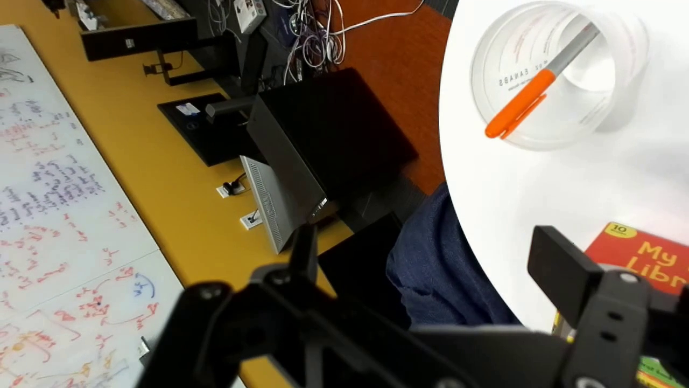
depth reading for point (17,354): 4.3 ft
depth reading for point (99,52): 7.1 ft
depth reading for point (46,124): 6.2 ft
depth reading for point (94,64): 7.3 ft
